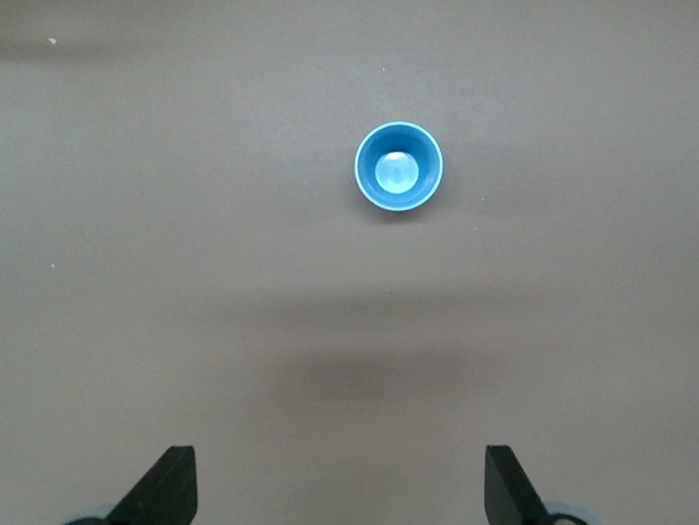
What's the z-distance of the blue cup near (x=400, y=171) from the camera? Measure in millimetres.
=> ~535 mm.
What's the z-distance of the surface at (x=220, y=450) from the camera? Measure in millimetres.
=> ~615 mm.
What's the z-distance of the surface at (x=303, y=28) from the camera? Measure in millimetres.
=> ~529 mm.
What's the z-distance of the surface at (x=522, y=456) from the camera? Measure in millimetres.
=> ~584 mm.
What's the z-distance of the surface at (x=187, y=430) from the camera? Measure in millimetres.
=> ~614 mm.
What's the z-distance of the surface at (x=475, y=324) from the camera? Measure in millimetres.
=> ~566 mm.
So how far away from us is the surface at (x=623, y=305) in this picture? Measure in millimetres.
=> ~550 mm.
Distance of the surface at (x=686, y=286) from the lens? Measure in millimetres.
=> ~541 mm.
